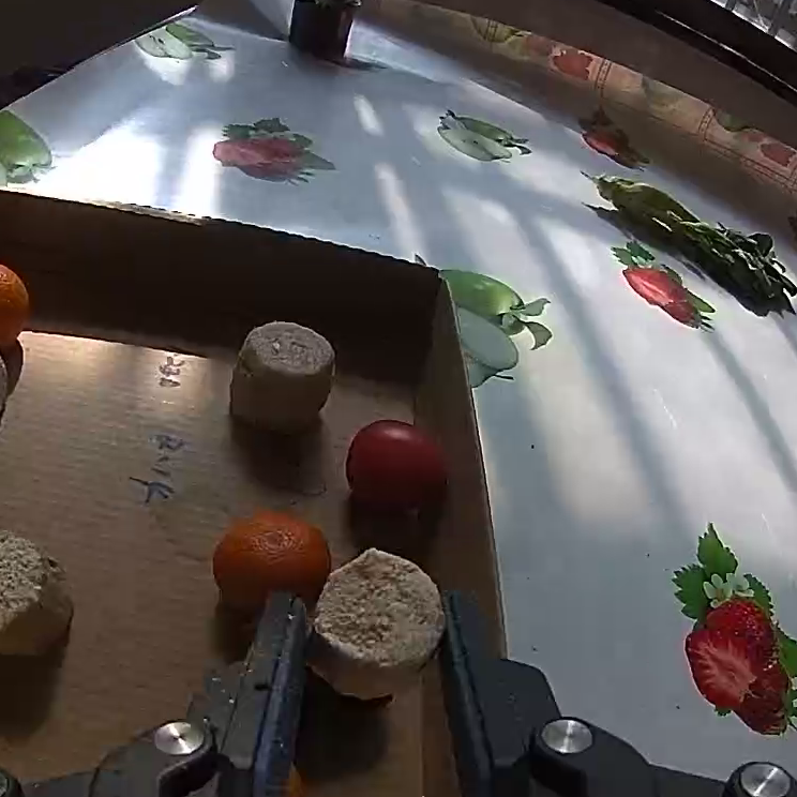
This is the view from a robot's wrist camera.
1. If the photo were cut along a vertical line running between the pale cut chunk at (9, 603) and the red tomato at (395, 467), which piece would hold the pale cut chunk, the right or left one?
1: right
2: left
2
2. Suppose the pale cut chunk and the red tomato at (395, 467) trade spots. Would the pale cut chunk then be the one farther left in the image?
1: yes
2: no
2
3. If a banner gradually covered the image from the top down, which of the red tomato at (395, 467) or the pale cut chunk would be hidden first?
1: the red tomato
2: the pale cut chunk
1
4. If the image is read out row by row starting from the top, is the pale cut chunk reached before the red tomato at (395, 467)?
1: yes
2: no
2
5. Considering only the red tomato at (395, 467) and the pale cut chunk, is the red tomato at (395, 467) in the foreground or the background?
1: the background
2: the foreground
1
